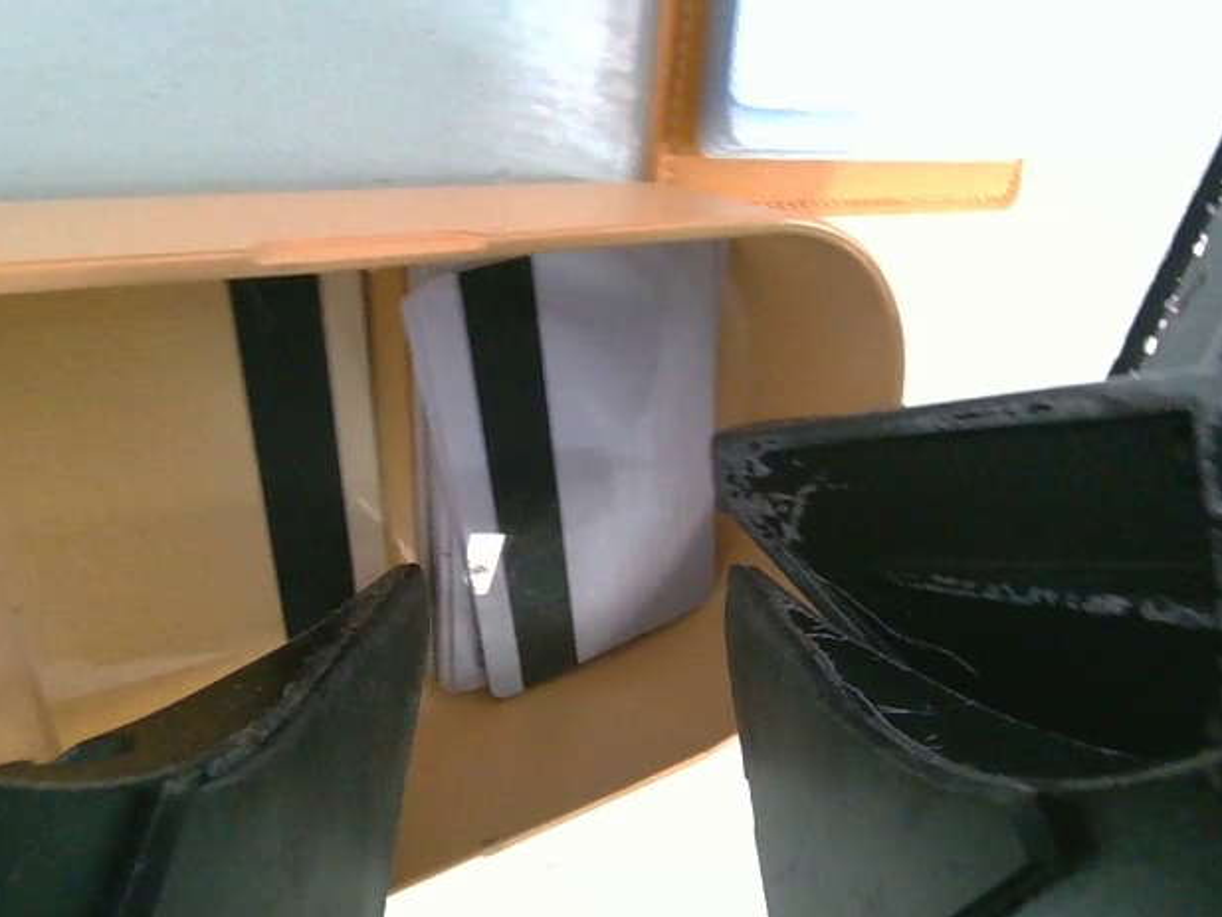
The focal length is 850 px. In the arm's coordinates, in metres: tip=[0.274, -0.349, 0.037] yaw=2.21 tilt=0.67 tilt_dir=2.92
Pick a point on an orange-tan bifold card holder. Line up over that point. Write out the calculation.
Orange-tan bifold card holder: at (814, 187)
Where the gripper would land: (525, 534)
Error right in the image ≈ 0.069 m
Error up in the image ≈ 0.059 m
Image right, in the arm's axes = (cos(yaw), sin(yaw)) = (cos(2.21), sin(2.21)) = (-0.597, 0.803)
Image up, in the arm's axes = (-sin(yaw), cos(yaw)) = (-0.803, -0.597)
Move = error right · image right + error up · image up = 0.069 · (-0.597, 0.803) + 0.059 · (-0.803, -0.597) = (-0.089, 0.020) m
Goal = tip + move = (0.274, -0.349) + (-0.089, 0.020) = (0.185, -0.329) m
Length of the move = √((-0.089)² + 0.020²) = 0.091 m
Lined up before the move (within 0.02 m)? 0.091 ≥ 0.02, so no
